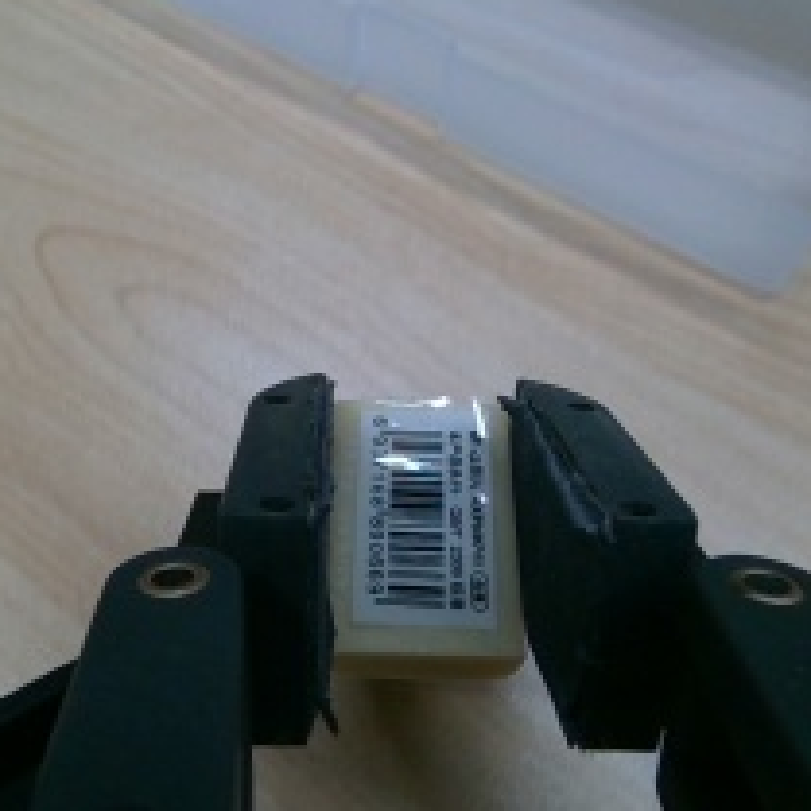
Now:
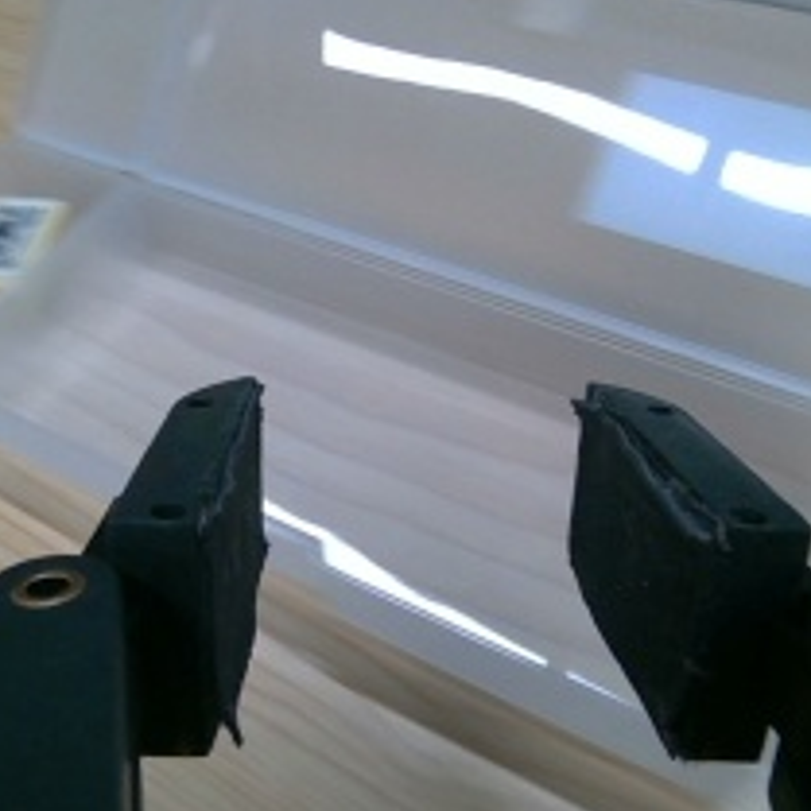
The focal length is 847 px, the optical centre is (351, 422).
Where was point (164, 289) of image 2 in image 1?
out of view
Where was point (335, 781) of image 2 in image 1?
[434, 243]
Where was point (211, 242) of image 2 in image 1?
out of view
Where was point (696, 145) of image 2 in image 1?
out of view
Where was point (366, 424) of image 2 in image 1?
[482, 19]
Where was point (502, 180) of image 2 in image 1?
out of view
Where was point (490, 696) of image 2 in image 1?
[575, 208]
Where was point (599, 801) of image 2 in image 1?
[661, 284]
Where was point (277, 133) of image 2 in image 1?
out of view
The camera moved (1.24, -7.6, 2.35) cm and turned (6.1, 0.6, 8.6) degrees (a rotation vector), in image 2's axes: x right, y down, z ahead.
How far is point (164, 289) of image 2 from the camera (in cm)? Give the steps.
Match in image 1: out of view, so can't triangulate
Depth ≈ 21.0 cm
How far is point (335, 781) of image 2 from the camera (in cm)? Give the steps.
Match in image 1: (434, 243)
Lens distortion: small
Corrected for the turn = (434, 243) rotated by (-6.1, -0.6, -8.6) degrees = (403, 326)
Parallax in y = 326 - 781 = -455 px
Pixels from centre = 326 - 422 = -96 px
Depth = (focal length · move down - pixels from centre · move ahead) / parallax = (847 · (-7.6) - (-96) · 2.35) / (-455) = (-6437.2 - (-225.6)) / (-455) = -6211.6 / (-455) = 13.7 cm
